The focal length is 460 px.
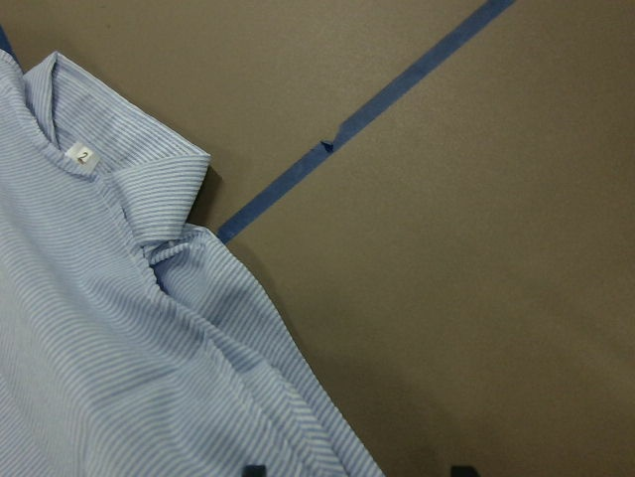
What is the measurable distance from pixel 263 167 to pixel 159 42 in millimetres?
124

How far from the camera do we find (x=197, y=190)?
0.231 m

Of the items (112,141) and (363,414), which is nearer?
(363,414)

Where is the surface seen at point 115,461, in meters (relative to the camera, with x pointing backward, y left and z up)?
(-0.160, 0.071, -0.079)

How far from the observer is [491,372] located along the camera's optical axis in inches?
6.78

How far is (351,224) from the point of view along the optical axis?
208mm

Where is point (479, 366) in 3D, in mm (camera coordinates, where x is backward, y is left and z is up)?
(-174, -61, -49)

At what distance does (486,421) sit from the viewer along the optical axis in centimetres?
16.8

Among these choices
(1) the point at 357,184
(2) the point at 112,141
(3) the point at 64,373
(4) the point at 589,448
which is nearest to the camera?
(4) the point at 589,448

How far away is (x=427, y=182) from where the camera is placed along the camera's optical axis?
0.202m

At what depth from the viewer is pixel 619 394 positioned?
0.515 feet

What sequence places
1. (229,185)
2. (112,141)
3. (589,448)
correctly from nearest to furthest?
(589,448) → (229,185) → (112,141)

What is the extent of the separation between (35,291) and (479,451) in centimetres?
19.7

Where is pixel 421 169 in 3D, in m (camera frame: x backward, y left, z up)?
(-0.205, -0.046, 0.030)

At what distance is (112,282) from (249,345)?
70 millimetres

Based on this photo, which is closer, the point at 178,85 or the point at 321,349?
the point at 321,349

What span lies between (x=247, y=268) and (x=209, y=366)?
0.051 m

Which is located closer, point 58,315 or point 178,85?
point 58,315

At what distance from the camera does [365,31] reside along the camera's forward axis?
0.777 ft

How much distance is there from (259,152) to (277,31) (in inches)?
2.95

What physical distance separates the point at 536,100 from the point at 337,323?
0.128 m

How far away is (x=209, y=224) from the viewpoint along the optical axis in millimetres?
233

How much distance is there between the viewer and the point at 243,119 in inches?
9.68
